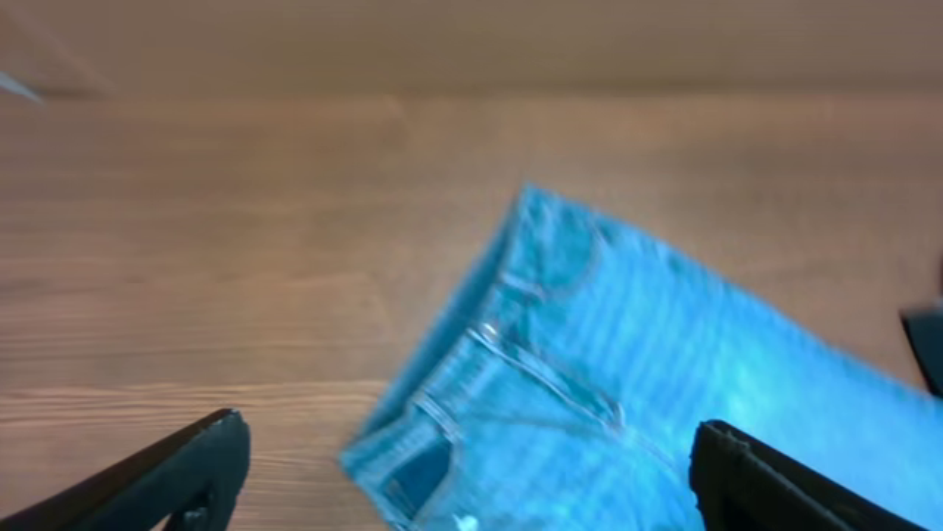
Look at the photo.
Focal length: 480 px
**Question:** Is the denim at column 597, row 345 beyond where the jaws end up after a 800 millimeters advance along their pointing direction?
**Answer:** No

**Question:** How much do the fingers need to go left or right to get in line with the denim at column 597, row 345?
**Answer:** Right by 135 millimeters

